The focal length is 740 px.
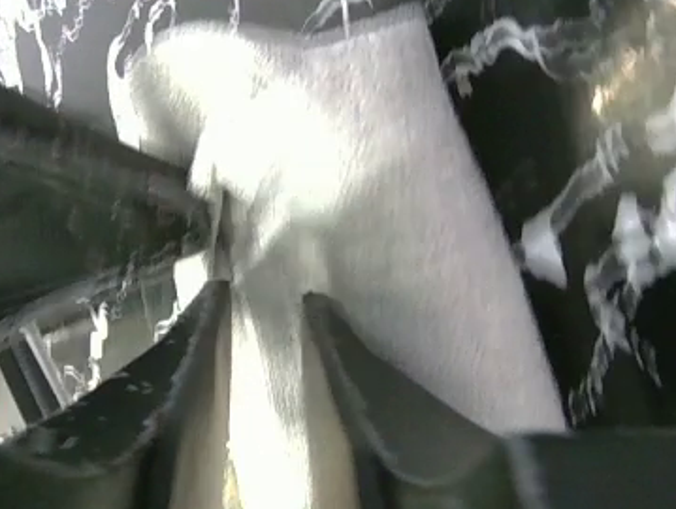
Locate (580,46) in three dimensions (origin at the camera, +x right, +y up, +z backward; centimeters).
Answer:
(3.5, 3.0, -10.7)

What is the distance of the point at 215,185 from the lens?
137 millimetres

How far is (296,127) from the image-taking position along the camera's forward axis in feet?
0.414

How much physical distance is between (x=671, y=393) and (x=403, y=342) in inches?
1.58

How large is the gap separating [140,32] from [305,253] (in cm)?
9.9

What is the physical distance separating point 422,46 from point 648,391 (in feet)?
0.212

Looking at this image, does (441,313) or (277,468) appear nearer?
(441,313)

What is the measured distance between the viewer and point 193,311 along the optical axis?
0.412ft

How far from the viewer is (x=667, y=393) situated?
11.5 cm

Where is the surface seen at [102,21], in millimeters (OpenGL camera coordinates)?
(-70, 69, -210)

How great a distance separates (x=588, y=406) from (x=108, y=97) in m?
0.165

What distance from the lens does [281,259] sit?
0.457 feet

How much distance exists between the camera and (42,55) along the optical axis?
0.825 ft

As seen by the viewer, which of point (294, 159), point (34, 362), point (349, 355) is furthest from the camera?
point (34, 362)

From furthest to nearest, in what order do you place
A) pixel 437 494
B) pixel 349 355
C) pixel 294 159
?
pixel 294 159, pixel 349 355, pixel 437 494

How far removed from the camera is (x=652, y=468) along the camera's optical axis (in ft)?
0.115

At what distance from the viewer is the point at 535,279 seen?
4.97 inches

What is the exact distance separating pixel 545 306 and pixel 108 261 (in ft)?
0.251

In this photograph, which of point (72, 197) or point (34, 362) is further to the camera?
point (34, 362)

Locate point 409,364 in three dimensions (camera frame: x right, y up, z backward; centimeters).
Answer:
(1.1, -1.8, -12.4)

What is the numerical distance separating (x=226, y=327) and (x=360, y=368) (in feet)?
0.124

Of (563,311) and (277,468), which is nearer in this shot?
(563,311)

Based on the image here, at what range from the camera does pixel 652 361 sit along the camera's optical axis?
11.5 cm
